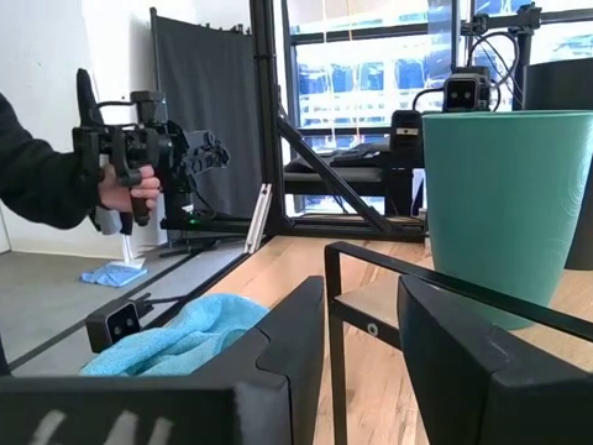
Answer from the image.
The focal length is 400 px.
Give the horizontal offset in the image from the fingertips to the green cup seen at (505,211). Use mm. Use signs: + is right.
65
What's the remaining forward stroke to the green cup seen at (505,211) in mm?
65
